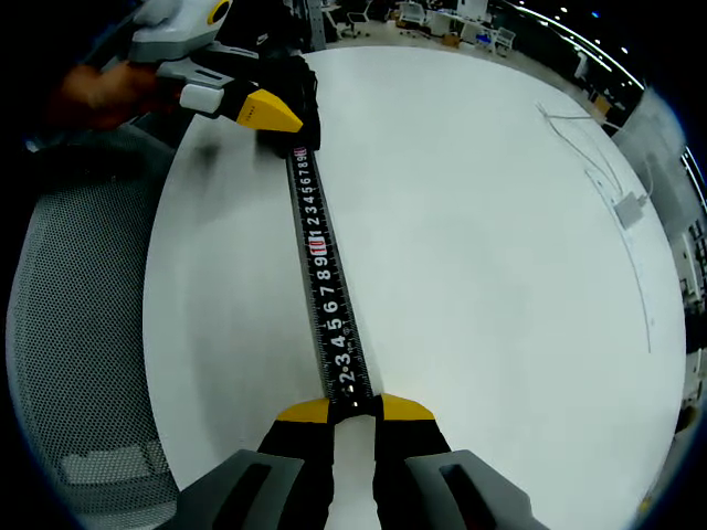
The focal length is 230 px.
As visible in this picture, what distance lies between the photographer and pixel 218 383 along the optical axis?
12.3 centimetres

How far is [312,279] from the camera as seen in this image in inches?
5.00

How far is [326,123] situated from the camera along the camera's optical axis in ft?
0.647

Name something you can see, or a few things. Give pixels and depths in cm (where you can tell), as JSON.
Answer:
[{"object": "case", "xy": [288, 97], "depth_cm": 13.4}, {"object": "mesh chair seat", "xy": [84, 353]}]

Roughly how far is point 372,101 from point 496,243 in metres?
0.208

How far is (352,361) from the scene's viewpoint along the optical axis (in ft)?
0.361

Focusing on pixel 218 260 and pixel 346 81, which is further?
pixel 346 81

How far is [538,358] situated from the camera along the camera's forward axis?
12.4 cm

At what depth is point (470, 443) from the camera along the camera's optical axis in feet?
0.359

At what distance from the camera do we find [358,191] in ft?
0.544

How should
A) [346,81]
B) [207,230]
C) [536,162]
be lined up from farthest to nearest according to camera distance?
[346,81]
[536,162]
[207,230]

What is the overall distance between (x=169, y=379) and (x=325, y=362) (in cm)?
12.9

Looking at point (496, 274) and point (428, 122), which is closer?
point (496, 274)

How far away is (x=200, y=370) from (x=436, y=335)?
15.8 centimetres

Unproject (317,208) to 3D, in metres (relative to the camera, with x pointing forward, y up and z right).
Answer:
(0.145, 0.047, -0.025)

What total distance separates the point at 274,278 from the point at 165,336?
10.5cm

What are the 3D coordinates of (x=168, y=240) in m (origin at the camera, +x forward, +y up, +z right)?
(0.159, 0.036, -0.170)

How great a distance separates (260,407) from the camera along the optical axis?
119 mm
